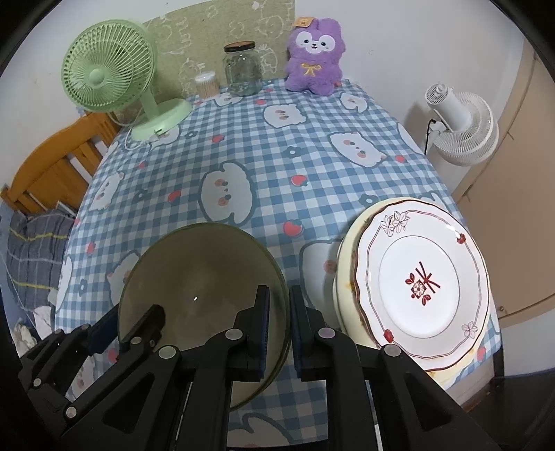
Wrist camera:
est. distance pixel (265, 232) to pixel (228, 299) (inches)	4.5
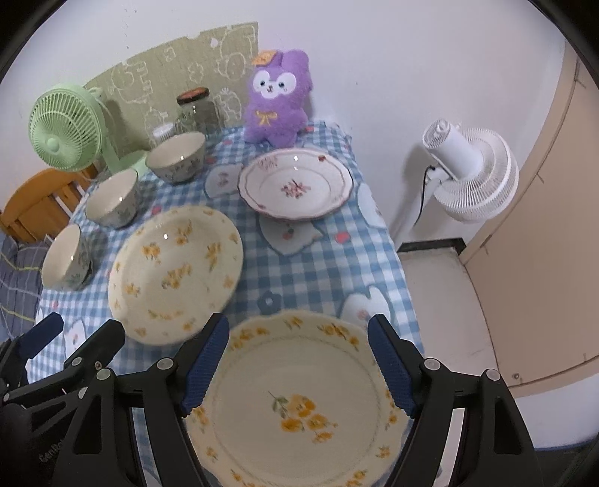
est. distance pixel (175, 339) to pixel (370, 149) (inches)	26.0
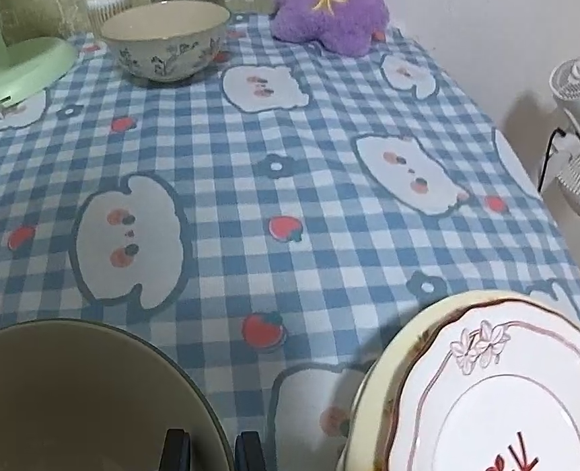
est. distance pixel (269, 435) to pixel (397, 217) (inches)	7.0
